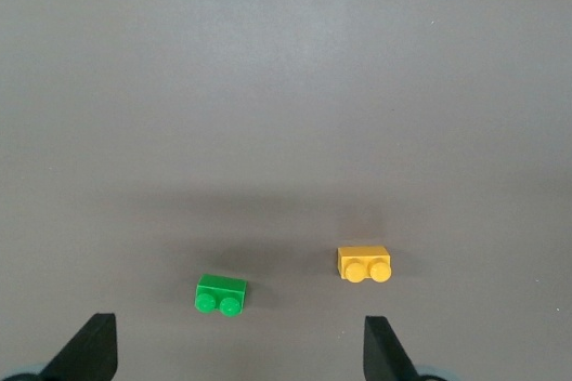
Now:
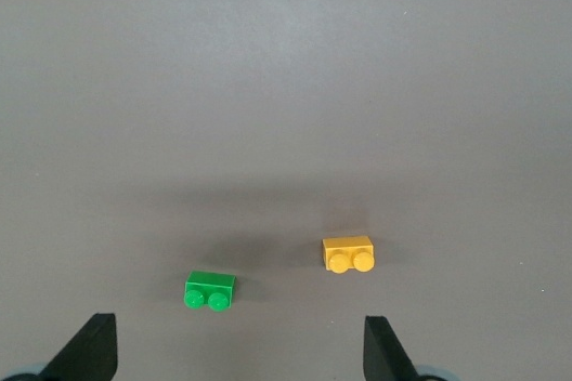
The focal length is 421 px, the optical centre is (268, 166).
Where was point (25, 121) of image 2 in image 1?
[41, 113]
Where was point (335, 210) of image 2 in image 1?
[352, 218]
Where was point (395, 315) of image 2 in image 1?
[408, 328]
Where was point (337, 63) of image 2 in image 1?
[362, 69]
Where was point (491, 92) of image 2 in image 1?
[515, 106]
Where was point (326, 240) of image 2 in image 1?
[342, 249]
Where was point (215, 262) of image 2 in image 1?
[227, 266]
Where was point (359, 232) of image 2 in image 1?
[375, 241]
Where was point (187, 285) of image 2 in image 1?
[199, 288]
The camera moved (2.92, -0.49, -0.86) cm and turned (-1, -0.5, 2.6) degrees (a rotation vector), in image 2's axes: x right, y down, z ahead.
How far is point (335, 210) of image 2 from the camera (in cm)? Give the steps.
Same point in image 1: (352, 218)
Lens distortion: small
Without the rotation = (352, 218) rotated by (1, 0.5, -2.6) degrees = (358, 207)
Disparity in x = 358 − 335 = 23 px
Pixels from centre = 358 − 268 = 90 px
Depth = (focal length × move right − pixels from centre × move ahead) / disparity = (421 × 2.92 − 90 × (-0.86)) / 23 = (1229.32 − (-77.4)) / 23 = 1306.72 / 23 = 56.8 cm
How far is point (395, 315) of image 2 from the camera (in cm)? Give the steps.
Same point in image 1: (408, 328)
Lens distortion: small
Without the rotation = (408, 328) rotated by (1, 0.5, -2.6) degrees = (418, 314)
Disparity in x = 418 − 395 = 23 px
Pixels from centre = 418 − 268 = 150 px
Depth = (focal length × move right − pixels from centre × move ahead) / disparity = (421 × 2.92 − 150 × (-0.86)) / 23 = (1229.32 − (-129)) / 23 = 1358.32 / 23 = 59.1 cm
